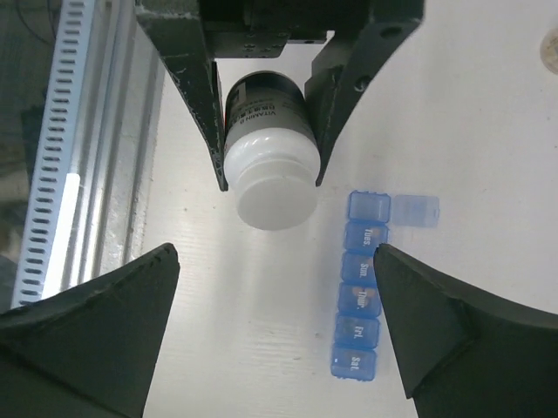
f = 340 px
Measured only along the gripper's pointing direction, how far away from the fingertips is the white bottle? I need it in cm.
~3.9 cm
